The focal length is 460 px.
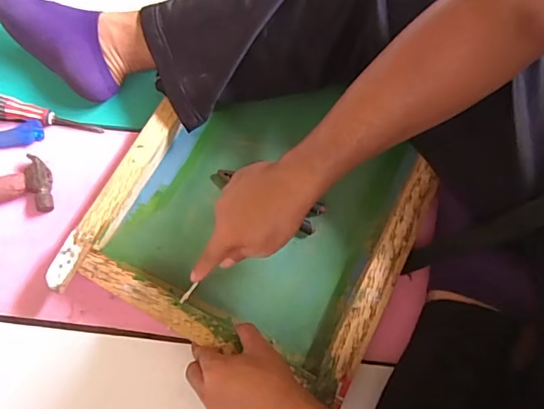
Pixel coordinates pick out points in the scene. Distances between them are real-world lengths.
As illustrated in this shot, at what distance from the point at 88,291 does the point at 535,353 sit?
50.6 centimetres

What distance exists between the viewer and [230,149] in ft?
2.061

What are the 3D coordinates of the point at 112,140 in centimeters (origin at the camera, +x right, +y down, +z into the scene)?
(-22.6, -9.1, 62.7)

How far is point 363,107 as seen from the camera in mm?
418

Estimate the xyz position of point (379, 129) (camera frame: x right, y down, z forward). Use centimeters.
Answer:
(9.4, -6.7, 41.9)

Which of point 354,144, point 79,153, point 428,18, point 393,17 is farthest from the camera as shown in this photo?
point 79,153

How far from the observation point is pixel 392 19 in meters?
0.499

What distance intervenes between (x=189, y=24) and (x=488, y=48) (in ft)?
1.192

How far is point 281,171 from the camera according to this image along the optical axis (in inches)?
17.97

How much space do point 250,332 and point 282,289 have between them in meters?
0.089

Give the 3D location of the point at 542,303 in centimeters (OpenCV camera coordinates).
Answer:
(27.6, 10.1, 50.0)

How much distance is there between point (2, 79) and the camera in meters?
0.639

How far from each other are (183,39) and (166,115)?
100mm

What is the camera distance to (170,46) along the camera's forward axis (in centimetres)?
58.6

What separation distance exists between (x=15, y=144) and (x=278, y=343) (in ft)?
1.458

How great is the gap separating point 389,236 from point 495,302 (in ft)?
0.425

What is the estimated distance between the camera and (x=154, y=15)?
60.2 centimetres

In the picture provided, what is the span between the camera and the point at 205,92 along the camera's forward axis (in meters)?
0.574

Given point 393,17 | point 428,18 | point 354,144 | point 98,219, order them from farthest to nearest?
1. point 98,219
2. point 393,17
3. point 354,144
4. point 428,18

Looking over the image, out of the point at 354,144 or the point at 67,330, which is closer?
the point at 354,144

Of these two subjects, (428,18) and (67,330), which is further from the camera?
(67,330)

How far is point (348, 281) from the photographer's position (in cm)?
58.3
